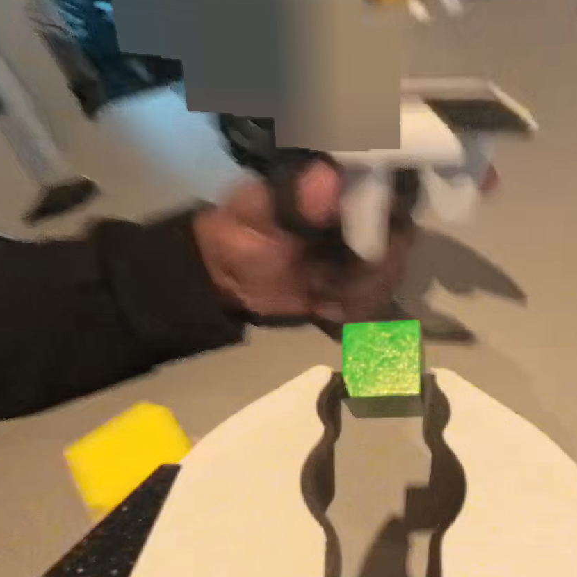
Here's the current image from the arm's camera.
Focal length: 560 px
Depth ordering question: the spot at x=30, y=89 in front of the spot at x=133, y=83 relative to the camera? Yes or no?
yes
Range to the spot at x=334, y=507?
around 242 millimeters
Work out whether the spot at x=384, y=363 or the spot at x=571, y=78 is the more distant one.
the spot at x=571, y=78
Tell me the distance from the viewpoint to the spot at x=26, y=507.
around 310 millimeters
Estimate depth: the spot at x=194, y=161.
around 623 millimeters
